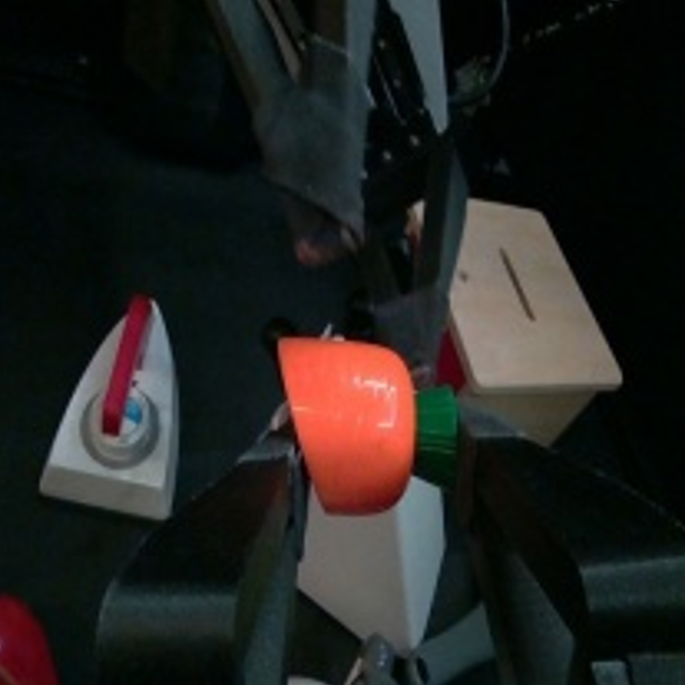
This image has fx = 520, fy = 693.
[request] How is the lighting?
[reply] Dim, with a dark background
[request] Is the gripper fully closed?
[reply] No, partly open around an object
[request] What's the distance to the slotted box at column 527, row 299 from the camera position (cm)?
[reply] ~39.9 cm
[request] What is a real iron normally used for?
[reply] It is used to press wrinkles out of clothes.
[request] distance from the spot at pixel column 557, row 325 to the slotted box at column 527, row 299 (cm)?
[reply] ~2.7 cm
